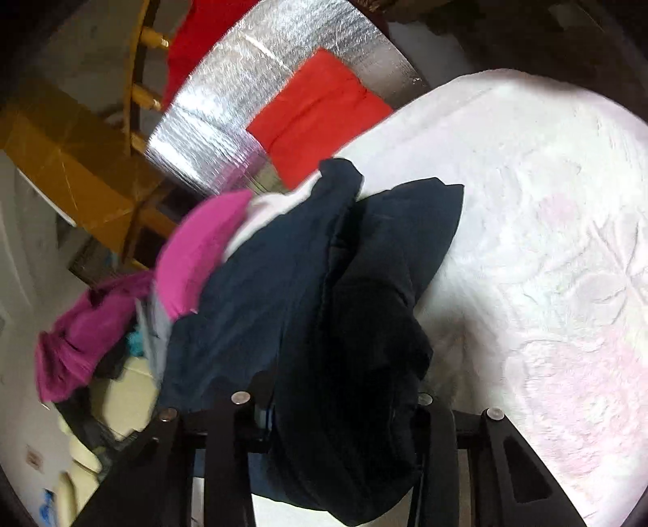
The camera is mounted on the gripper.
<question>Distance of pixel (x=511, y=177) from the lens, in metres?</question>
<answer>0.17 meters</answer>
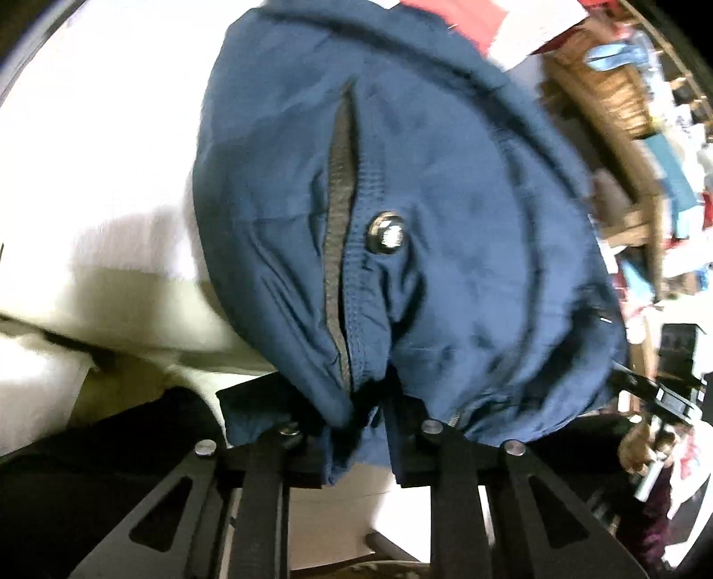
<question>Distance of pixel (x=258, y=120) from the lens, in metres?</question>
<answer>0.09 meters</answer>
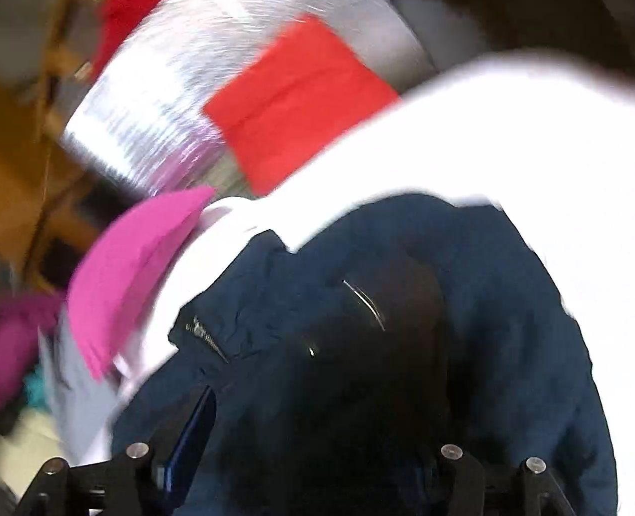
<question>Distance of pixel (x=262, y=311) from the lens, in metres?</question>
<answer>0.28 meters</answer>
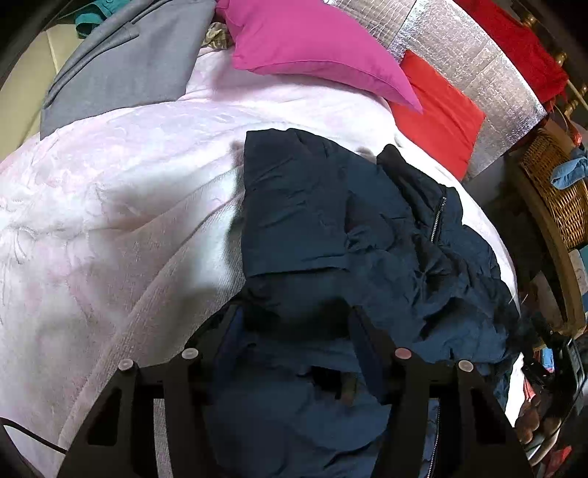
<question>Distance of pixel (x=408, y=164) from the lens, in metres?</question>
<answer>0.28 meters</answer>
